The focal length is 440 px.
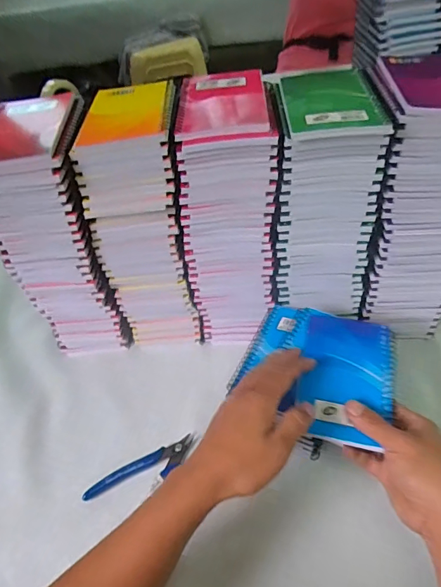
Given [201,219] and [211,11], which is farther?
[211,11]

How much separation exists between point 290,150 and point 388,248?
0.514ft

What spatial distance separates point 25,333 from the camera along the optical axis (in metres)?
0.606

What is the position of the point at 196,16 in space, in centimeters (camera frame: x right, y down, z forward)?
(-10.9, -124.2, 196.9)

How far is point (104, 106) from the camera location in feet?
1.420

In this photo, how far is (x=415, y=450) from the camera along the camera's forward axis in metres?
0.332

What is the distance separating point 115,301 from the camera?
52.0cm

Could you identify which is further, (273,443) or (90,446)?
(90,446)

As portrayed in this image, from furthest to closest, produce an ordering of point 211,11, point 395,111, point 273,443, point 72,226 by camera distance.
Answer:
point 211,11 → point 72,226 → point 395,111 → point 273,443

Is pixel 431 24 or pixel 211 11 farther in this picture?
pixel 211 11

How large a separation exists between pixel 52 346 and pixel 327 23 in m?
1.150

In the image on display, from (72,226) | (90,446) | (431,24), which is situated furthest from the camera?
(431,24)

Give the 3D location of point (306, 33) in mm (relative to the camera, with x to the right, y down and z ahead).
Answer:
(244, -740, 1248)

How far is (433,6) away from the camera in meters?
0.627

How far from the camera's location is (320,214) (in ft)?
1.386

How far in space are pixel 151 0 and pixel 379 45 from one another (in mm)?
1718

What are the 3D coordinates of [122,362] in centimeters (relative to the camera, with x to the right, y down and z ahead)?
(-12.6, 9.0, 56.7)

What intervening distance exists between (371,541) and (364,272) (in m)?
0.254

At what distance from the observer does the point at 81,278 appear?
0.478 metres

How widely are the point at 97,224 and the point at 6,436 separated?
269 mm

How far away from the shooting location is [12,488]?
1.487 ft

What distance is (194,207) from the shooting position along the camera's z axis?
0.420 m

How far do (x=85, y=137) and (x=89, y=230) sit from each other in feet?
0.302
